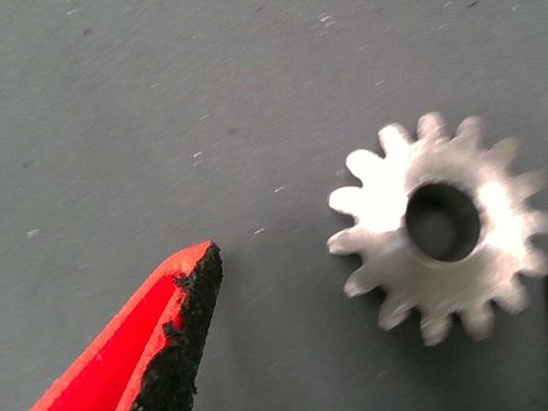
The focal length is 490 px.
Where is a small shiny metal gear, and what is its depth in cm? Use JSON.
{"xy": [428, 285], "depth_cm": 8.8}
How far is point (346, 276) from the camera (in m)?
0.11
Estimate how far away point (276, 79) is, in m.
0.12
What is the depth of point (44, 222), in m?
0.11
